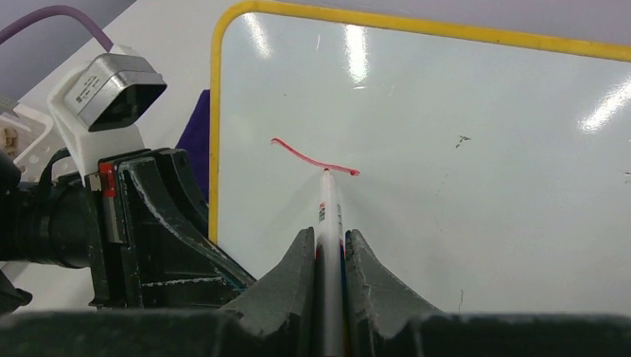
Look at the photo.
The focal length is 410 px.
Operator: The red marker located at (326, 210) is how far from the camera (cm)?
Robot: The depth is 16.4cm.
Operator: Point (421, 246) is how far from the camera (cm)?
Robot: The depth is 21.6cm.
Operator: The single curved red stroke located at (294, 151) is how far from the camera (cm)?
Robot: The depth is 22.0cm.
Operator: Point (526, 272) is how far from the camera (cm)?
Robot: The depth is 20.3cm.
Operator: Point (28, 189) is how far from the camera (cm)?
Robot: The depth is 26.8cm.
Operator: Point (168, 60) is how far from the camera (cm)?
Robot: The depth is 59.5cm.
